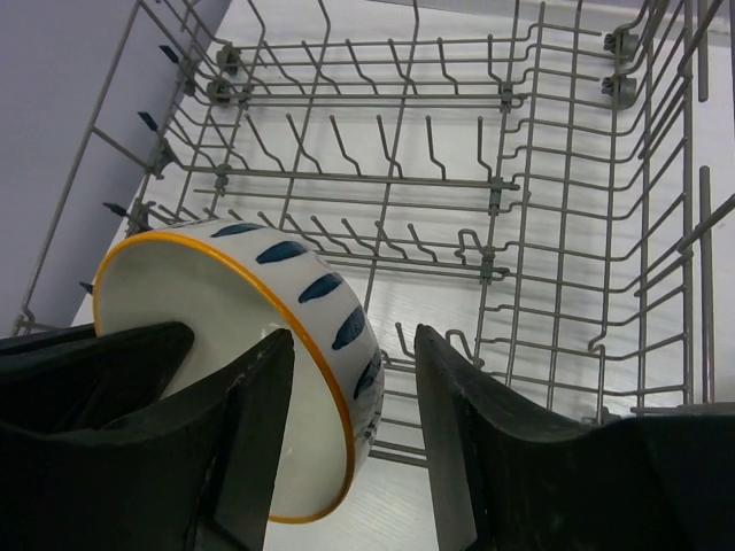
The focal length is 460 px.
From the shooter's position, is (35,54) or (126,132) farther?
(126,132)

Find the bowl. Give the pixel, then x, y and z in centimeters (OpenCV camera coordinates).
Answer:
(218, 304), at (-6.3, 1.1, 18.8)

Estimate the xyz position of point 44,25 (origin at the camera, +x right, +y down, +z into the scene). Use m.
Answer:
(-0.330, -0.257, 0.455)

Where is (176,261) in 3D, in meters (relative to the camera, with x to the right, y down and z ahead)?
(-0.070, -0.007, 0.164)

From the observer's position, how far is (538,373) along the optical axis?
1.290 feet

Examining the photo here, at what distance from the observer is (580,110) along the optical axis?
0.451 meters

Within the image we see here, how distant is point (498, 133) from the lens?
459 mm

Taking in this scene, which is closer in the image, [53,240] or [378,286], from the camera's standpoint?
[378,286]

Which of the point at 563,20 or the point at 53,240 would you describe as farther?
the point at 53,240

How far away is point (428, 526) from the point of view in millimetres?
404

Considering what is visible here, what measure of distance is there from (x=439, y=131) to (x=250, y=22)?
1.093 feet

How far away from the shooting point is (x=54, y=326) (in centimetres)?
57.0

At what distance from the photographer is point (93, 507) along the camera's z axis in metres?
0.048

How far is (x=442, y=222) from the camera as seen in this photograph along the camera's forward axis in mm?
448

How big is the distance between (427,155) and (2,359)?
40.4 cm

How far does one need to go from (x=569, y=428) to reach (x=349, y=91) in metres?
0.507

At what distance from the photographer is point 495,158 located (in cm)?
45.2

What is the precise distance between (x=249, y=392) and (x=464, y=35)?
523 mm
